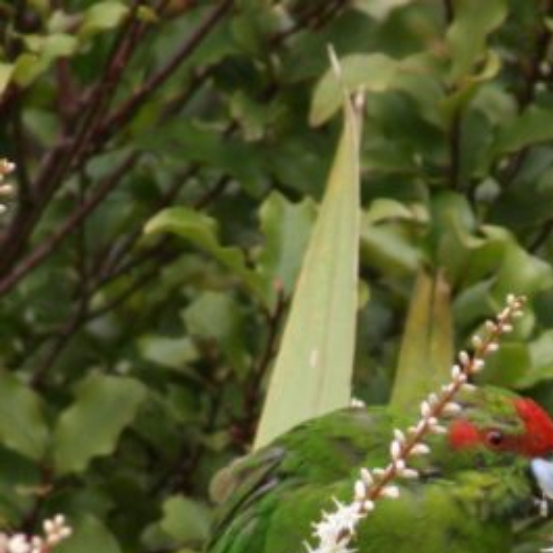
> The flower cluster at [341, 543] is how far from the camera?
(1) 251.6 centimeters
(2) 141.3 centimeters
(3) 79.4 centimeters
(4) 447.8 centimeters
3
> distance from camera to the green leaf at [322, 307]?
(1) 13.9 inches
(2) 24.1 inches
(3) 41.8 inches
3
